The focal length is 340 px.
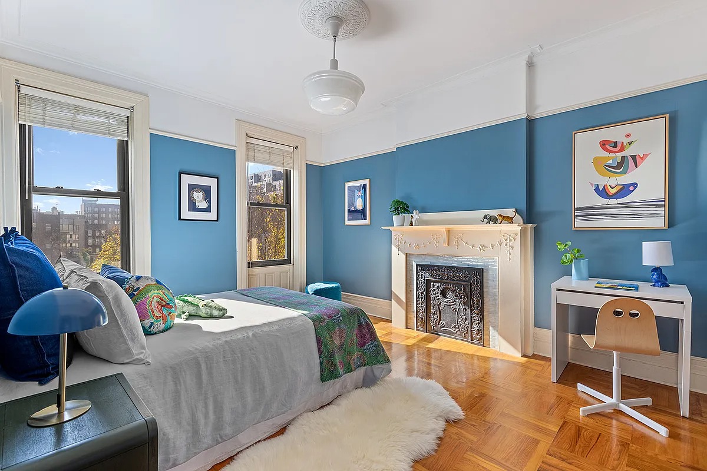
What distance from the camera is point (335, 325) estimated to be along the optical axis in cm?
237

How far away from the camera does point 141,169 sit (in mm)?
3467

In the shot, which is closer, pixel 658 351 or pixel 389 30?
pixel 658 351

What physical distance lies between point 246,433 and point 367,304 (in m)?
3.01

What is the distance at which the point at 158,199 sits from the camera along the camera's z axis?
3605 millimetres

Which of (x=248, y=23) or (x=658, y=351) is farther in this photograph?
(x=248, y=23)

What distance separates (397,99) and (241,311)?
3.06 meters

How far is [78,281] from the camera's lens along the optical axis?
5.25ft

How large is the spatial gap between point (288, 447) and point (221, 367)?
56cm

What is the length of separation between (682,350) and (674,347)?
1.60ft

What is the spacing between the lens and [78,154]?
3.19m

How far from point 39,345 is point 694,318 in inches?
154

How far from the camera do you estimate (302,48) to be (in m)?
2.93

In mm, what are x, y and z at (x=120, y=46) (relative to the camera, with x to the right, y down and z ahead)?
(-2000, -1626, 2893)

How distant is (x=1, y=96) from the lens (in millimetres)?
2727

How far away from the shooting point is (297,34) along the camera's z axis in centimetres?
272

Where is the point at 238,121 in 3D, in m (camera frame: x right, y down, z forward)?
(-1.46, -1.44, 4.26)

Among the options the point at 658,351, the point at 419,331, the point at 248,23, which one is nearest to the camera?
the point at 658,351

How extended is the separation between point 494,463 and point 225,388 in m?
1.44

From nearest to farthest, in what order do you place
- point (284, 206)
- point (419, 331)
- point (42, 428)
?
point (42, 428) → point (419, 331) → point (284, 206)

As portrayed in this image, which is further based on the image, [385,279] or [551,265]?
[385,279]

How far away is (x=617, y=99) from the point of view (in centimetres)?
280

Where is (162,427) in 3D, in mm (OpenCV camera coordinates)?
(-846, 851, 1490)
